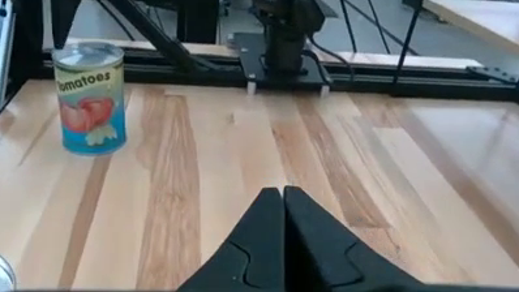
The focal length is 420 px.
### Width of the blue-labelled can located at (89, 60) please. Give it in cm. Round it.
Just about 6cm.

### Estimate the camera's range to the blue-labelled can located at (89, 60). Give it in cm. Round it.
It's about 41cm away.

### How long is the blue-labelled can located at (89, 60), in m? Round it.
It's about 0.11m long.

